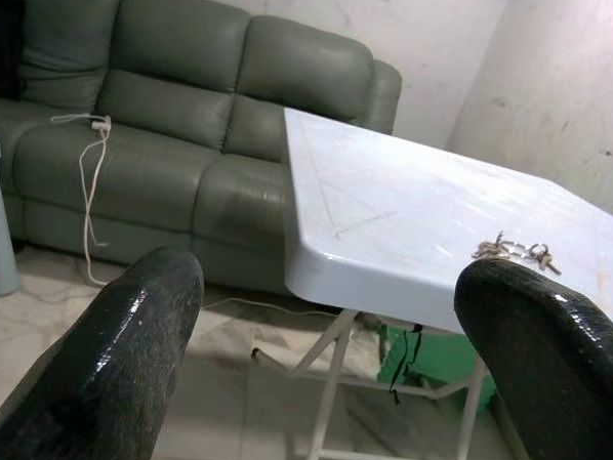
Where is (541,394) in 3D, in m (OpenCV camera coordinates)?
(0.041, 0.029, 0.072)

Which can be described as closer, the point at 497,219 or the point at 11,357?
the point at 497,219

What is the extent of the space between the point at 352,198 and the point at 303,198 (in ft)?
0.25

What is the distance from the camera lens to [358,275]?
12.59 inches

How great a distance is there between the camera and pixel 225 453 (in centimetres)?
89.7

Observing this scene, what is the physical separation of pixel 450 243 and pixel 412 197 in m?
0.15

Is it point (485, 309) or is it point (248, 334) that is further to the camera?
point (248, 334)

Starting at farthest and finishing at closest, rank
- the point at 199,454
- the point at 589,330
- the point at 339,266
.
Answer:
the point at 199,454 → the point at 339,266 → the point at 589,330

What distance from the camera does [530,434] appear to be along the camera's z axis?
0.07m

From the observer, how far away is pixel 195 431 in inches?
36.38

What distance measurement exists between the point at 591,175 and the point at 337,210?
1022mm

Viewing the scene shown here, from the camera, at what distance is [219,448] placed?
906mm

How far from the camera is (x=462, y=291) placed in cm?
9.9

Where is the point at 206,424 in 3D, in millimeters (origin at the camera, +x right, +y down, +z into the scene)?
(-228, 448, 946)

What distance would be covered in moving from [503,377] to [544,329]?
1.8cm

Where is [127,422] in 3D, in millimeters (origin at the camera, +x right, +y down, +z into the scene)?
(-27, 29, 63)

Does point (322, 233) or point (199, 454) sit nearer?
point (322, 233)

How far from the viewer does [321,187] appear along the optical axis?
498 millimetres

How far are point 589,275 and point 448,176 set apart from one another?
32.9 centimetres

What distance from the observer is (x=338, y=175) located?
579mm

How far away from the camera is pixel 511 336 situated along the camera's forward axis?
0.08 m

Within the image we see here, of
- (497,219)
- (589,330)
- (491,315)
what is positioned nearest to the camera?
(589,330)

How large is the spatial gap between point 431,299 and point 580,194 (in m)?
1.06
